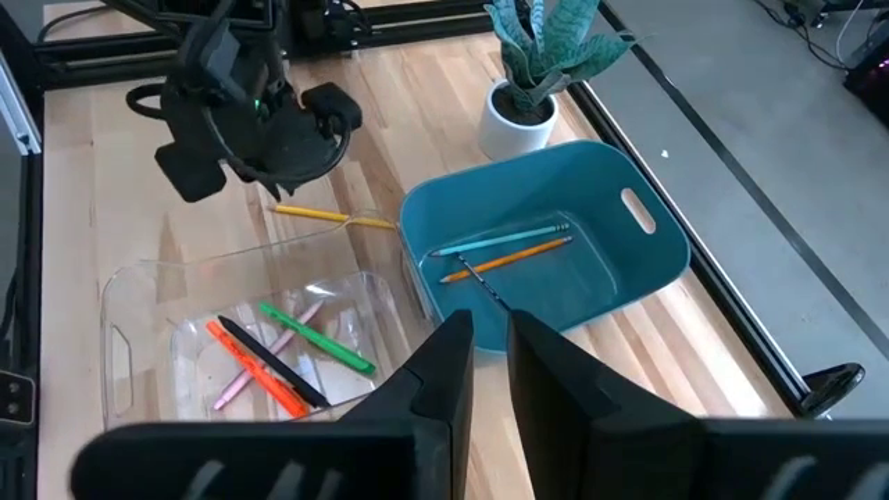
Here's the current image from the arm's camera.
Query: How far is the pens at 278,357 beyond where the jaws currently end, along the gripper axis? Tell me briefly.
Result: 29.9 centimetres more.
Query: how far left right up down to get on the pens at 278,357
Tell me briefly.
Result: Adjust 19.2 centimetres to the left and 20.9 centimetres down.
